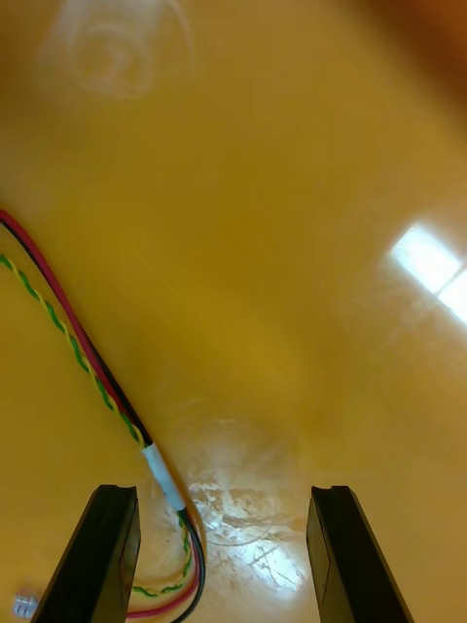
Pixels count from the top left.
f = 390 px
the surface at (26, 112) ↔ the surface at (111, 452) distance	9.9 centimeters
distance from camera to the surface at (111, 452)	12.2 centimeters
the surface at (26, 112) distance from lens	9.6 centimeters
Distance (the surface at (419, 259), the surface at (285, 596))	12.5 centimeters
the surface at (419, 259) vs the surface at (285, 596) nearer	the surface at (419, 259)
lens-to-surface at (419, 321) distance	10.7 centimeters
